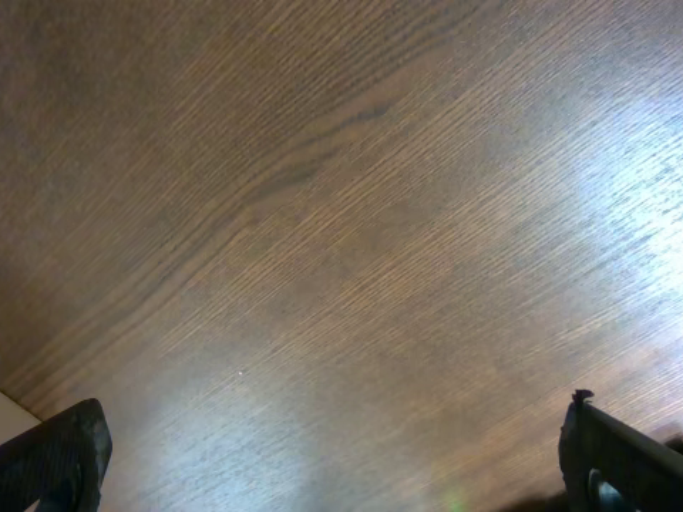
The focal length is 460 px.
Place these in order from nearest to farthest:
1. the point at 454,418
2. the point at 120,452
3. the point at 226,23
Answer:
1. the point at 226,23
2. the point at 454,418
3. the point at 120,452

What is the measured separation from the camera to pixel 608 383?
12.23 inches

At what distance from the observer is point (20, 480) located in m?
0.069

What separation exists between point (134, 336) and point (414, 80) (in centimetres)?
23.9

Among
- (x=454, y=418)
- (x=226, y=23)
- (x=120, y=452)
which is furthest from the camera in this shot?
(x=120, y=452)

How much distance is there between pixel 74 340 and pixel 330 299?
18.0 centimetres

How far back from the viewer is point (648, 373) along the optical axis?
30.6cm

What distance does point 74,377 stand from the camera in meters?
0.327

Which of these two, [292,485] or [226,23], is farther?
[292,485]

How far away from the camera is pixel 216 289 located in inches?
11.41

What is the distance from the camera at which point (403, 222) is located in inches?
10.46

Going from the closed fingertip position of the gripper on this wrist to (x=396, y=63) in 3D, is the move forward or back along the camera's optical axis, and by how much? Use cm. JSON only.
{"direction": "forward", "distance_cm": 13.4}

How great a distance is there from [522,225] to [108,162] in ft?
0.778

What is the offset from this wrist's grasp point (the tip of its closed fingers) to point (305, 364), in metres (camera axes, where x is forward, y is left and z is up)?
(0.218, 0.023, -0.039)

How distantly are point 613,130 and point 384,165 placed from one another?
12.0cm

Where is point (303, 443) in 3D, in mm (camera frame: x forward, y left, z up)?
(345, 28, -140)

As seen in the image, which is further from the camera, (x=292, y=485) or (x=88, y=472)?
(x=292, y=485)

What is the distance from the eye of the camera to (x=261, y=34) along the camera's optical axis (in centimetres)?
22.6

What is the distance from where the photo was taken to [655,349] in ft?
0.976

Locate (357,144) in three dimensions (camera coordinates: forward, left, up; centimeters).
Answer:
(24.7, -0.9, 6.0)

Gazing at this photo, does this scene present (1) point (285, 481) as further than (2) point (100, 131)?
Yes

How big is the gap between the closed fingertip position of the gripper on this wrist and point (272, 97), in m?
0.188

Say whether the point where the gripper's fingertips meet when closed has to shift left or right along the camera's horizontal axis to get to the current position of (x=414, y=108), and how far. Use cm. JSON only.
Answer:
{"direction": "right", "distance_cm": 3.9}

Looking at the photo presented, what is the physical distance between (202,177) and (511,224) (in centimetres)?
17.7

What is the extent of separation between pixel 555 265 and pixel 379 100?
0.466ft

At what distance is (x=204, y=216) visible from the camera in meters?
0.269

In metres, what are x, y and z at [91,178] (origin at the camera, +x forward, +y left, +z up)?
(0.261, 0.143, 0.044)
